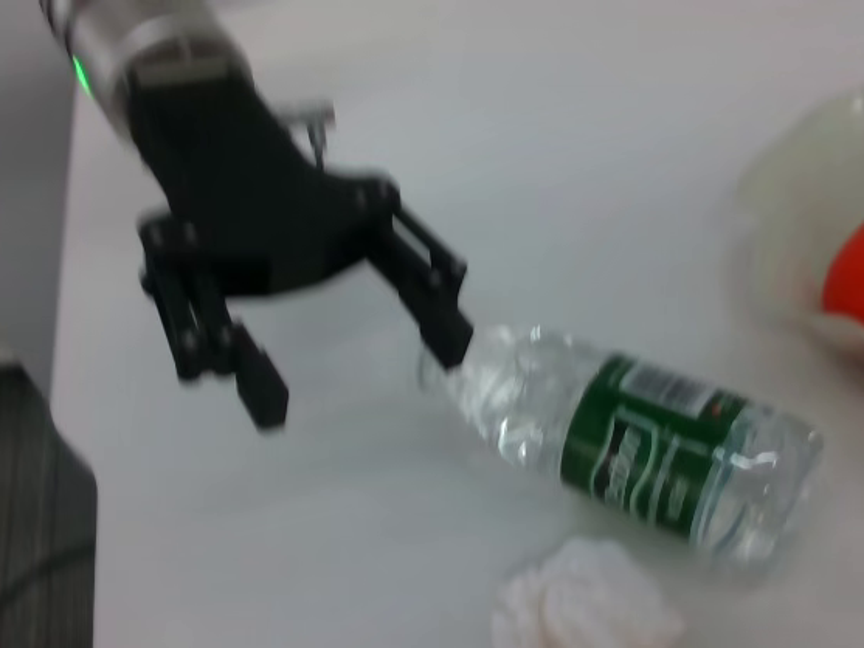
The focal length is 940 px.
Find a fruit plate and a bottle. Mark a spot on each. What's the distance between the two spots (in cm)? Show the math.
Fruit plate: pixel (858, 154), depth ≈ 44.8 cm
Bottle: pixel (698, 461), depth ≈ 32.7 cm
Difference in the image plane ≈ 17.2 cm
Depth difference = 44.8 − 32.7 = 12.1 cm
Distance = √(difference in the image plane² + depth difference²) = √(17.2² + 12.1²) = 21.0 cm
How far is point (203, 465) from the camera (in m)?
0.420
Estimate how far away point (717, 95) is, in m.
0.567
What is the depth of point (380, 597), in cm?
36.3
